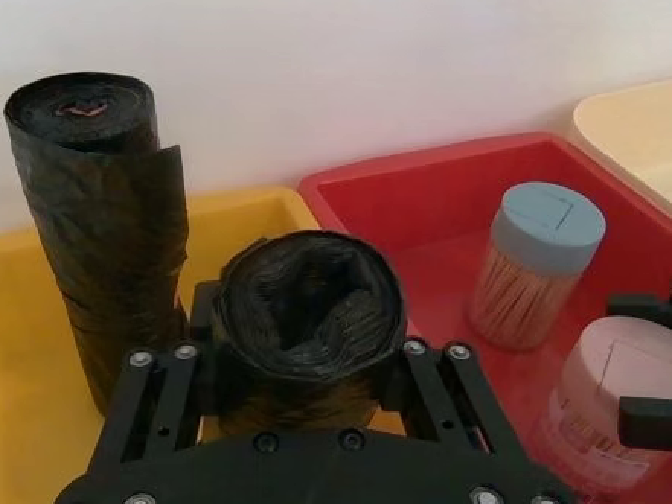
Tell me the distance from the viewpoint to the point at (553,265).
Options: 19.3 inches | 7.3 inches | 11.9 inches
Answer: 11.9 inches
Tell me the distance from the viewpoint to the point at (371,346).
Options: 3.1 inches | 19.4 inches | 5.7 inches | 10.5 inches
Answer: 5.7 inches
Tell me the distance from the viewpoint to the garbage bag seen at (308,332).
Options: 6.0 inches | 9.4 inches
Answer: 6.0 inches
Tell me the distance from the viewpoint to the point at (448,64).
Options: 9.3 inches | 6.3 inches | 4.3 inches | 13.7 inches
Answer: 13.7 inches
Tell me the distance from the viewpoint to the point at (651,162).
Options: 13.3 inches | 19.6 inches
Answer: 19.6 inches
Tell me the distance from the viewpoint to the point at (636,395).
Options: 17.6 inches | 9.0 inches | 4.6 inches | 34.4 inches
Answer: 9.0 inches
